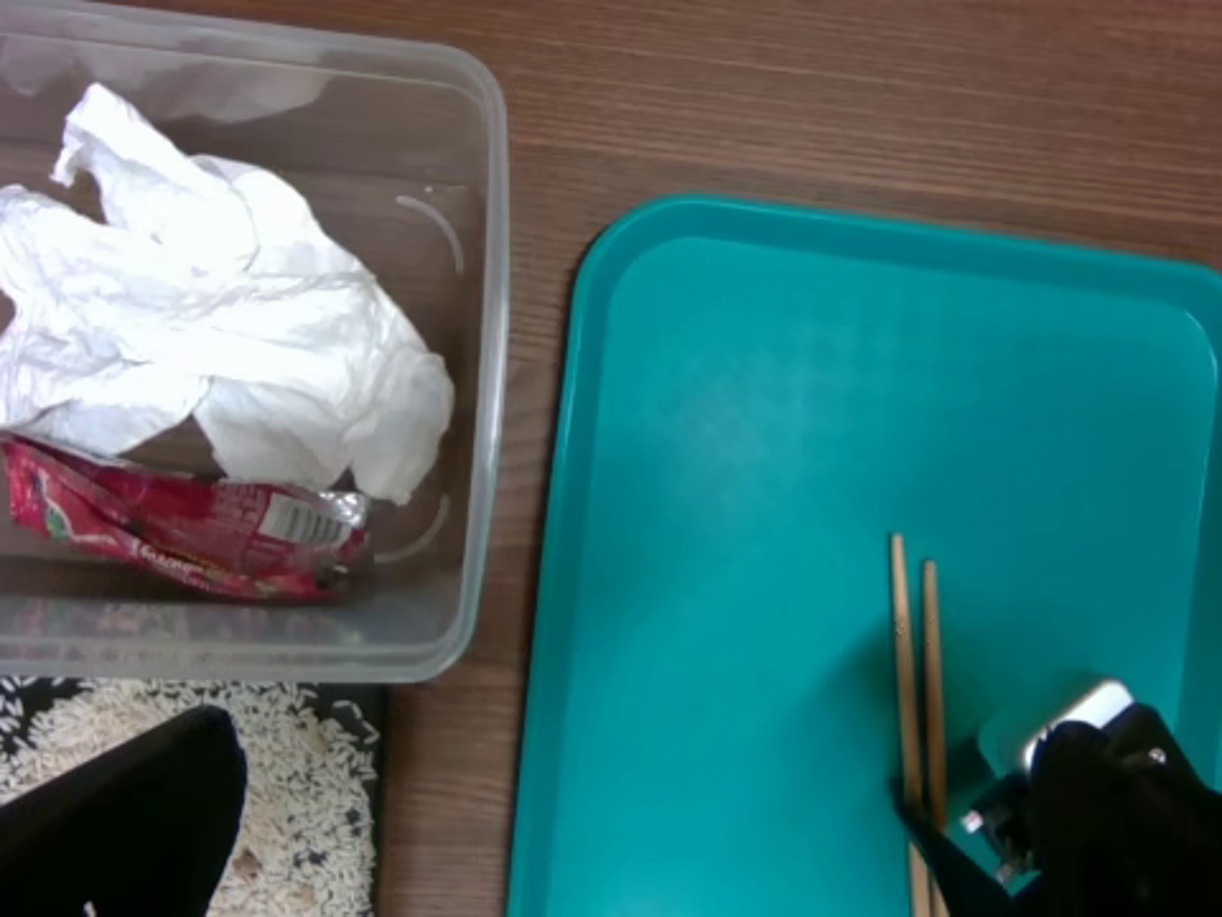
Can the hand, opened 2 cm, get around the red wrapper at (240, 538)? Return a boolean. Answer: False
Tell me how long the red wrapper at (240, 538) is, end to end. Report lengths in cm. Number only. Answer: 12.4
Camera distance of the red wrapper at (240, 538) (cm)? Number only. Answer: 30.7
What's the camera's distance to the thin wooden chopstick at (902, 576) (cm)? Number only. Answer: 35.2
